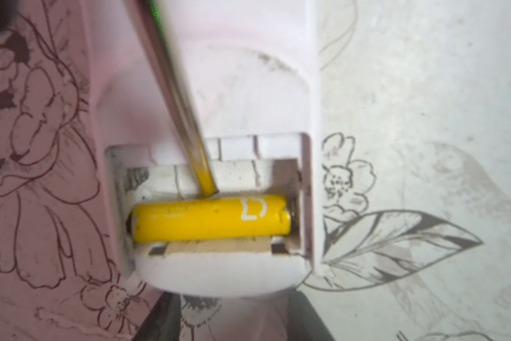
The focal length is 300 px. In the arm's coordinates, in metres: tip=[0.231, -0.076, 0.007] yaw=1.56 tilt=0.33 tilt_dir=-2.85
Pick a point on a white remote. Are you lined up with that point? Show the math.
White remote: pixel (237, 16)
Going straight down, the gripper lands at: (230, 304)
Offset right in the image: about 0.004 m
Offset up in the image: about 0.079 m
Image right, in the arm's axes = (cos(yaw), sin(yaw)) = (cos(1.56), sin(1.56)) = (0.011, 1.000)
Image up, in the arm's axes = (-sin(yaw), cos(yaw)) = (-1.000, 0.011)
Move = offset right * image right + offset up * image up = 0.004 * (0.011, 1.000) + 0.079 * (-1.000, 0.011) = (-0.079, 0.005) m
New position = tip + move = (0.231, -0.076) + (-0.079, 0.005) = (0.152, -0.071) m
Distance to move = sqrt((-0.079)^2 + 0.005^2) = 0.079 m
Lined up (within 0.02 m)? 0.079 >= 0.02, so no
